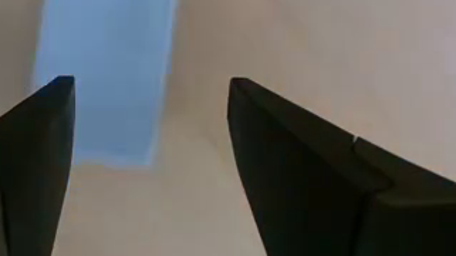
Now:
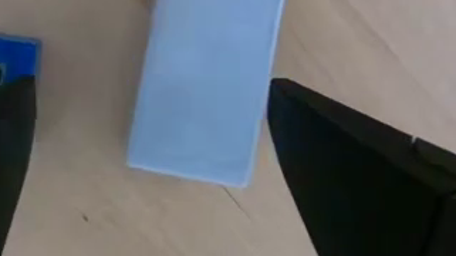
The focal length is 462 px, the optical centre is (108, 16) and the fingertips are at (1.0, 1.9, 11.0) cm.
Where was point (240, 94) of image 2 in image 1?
[139, 71]
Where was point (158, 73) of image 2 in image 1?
[52, 52]
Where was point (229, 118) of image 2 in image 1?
[128, 96]
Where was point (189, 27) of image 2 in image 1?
[82, 2]
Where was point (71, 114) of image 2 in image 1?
out of view
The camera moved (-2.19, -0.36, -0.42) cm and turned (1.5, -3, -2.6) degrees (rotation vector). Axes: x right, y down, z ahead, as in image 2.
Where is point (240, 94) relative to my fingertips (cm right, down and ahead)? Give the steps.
Same point in image 1: (139, 71)
Lens distortion: small
With the camera's turn undone = (139, 71) rotated by (-1.5, 3, 2.6) degrees = (161, 86)
Disparity in x = 161 - 240 = -79 px
Pixels from centre = 161 - 108 = 53 px
Depth = (focal length × move right - pixels from centre × move ahead) / disparity = (462 × (-2.19) - 53 × (-0.42)) / (-79) = (-1011.78 - (-22.26)) / (-79) = -989.52 / (-79) = 12.5 cm
Right of the camera = (x - centre x) × depth / focal length = (240 - 108) × 12.5 / 462 = 3.6 cm
Down from the camera = (y - centre y) × depth / focal length = (94 - 16) × 12.5 / 462 = 2.1 cm
Offset = (right, down, depth) - fingertips = (3.6, 2.1, 12.5) - (1.0, 1.9, 11.0) = (2.6, 0.2, 1.5) cm
Would closing now pinch that exact spot? maybe
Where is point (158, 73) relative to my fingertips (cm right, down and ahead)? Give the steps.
Same point in image 1: (52, 52)
Lens distortion: small
With the camera's turn undone = (52, 52) rotated by (-1.5, 3, 2.6) degrees = (74, 62)
Disparity in x = 74 - 158 = -84 px
Pixels from centre = 74 - 108 = -34 px
Depth = (focal length × move right - pixels from centre × move ahead) / disparity = (462 × (-2.19) - (-34) × (-0.42)) / (-84) = (-1011.78 - 14.28) / (-84) = -1026.06 / (-84) = 12.2 cm
Right of the camera = (x - centre x) × depth / focal length = (158 - 108) × 12.2 / 462 = 1.3 cm
Down from the camera = (y - centre y) × depth / focal length = (73 - 16) × 12.2 / 462 = 1.5 cm
Offset = (right, down, depth) - fingertips = (1.3, 1.5, 12.2) - (1.0, 1.9, 11.0) = (0.3, -0.4, 1.2) cm
Would closing now pinch that exact spot? maybe
